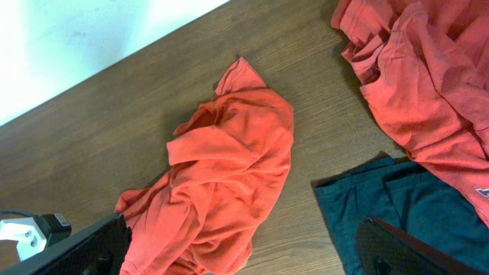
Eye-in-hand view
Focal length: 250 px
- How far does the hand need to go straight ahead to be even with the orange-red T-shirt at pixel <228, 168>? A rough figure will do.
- 22 centimeters
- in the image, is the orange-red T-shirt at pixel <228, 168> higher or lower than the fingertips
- higher
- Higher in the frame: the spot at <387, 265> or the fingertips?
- the fingertips
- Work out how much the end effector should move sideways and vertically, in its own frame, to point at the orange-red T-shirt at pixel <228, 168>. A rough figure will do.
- 2 centimeters left, 11 centimeters down
